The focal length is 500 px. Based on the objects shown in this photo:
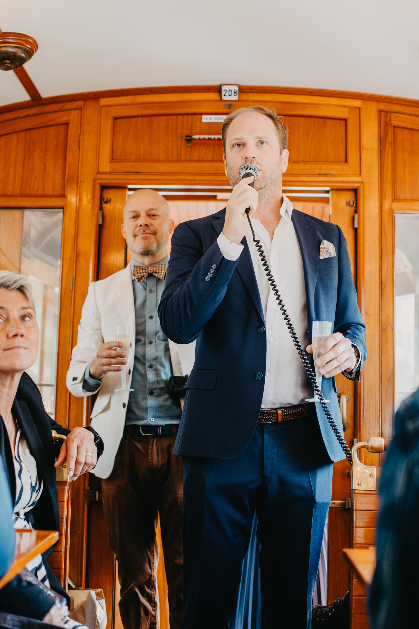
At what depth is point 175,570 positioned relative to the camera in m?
2.30

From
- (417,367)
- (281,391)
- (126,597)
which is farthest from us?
(417,367)

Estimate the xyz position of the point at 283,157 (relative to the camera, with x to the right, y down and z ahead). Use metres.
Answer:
(0.26, -0.56, 1.79)

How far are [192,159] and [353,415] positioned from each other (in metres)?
1.78

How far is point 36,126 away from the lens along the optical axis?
317 cm

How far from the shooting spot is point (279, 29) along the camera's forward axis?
244cm

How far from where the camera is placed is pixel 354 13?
2.31m

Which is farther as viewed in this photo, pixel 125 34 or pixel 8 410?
pixel 125 34

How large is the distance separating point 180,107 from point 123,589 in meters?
2.65

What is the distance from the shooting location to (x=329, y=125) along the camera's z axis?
304cm

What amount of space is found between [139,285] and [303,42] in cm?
149

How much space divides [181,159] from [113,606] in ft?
8.41

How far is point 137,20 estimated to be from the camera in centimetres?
239

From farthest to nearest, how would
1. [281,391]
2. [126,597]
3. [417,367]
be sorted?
[417,367] → [126,597] → [281,391]

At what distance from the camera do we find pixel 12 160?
319 cm

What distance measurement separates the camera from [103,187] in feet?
10.1

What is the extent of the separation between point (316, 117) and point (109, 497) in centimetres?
245

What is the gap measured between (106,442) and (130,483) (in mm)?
230

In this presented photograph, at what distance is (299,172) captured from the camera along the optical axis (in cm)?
299

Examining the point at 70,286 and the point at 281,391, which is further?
the point at 70,286

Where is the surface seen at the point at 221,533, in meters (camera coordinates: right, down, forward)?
(0.04, 0.63, 1.45)

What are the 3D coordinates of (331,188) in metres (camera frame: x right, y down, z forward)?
(0.74, -0.76, 3.03)
